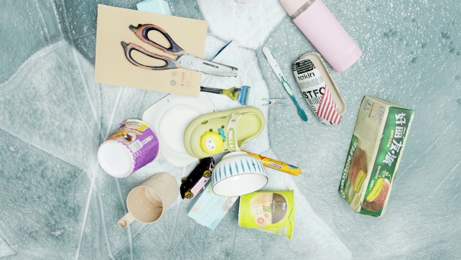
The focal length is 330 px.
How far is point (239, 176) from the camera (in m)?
0.652
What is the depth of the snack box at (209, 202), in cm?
77.0
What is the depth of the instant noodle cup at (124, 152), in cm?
70.7
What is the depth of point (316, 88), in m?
0.675
